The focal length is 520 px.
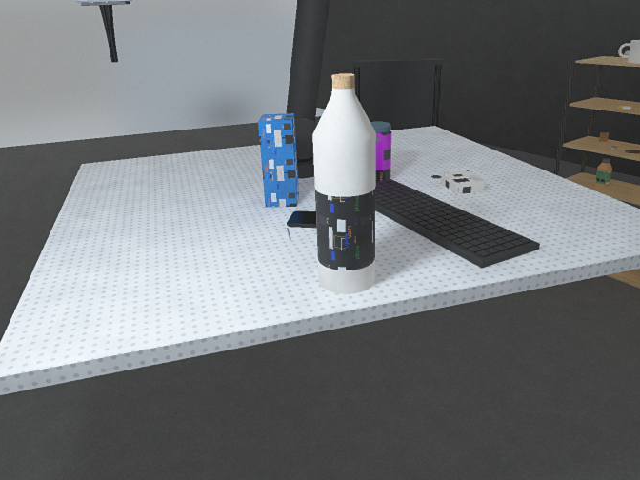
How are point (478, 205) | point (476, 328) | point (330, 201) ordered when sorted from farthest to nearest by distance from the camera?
point (476, 328)
point (478, 205)
point (330, 201)

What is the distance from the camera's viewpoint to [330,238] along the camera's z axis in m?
0.756

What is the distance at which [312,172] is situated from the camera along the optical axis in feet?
4.307

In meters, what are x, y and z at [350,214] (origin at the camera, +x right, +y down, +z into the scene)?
(0.042, -0.036, 0.732)

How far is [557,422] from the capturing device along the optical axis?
1.485m

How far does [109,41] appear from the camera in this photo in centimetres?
112.2

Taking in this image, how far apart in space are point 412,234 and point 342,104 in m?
0.360

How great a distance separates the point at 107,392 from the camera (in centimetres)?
166.4

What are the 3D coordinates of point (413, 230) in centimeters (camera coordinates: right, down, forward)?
(17.7, -1.7, 98.4)

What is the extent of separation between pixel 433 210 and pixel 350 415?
2.536 ft

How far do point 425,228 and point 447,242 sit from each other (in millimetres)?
69

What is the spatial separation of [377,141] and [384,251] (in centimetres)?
38.3

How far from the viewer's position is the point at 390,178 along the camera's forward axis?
4.135 feet

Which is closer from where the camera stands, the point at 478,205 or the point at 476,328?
the point at 478,205

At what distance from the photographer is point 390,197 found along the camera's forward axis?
1115mm

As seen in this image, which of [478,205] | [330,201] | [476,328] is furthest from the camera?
[476,328]

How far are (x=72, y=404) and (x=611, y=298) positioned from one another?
1.994 m

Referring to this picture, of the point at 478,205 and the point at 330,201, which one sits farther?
the point at 478,205

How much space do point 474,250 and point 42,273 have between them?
72.9 centimetres

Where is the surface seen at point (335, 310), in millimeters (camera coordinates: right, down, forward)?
(23, 101, 744)

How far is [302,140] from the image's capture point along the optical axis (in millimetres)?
1282

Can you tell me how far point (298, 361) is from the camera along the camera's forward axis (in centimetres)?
177.7
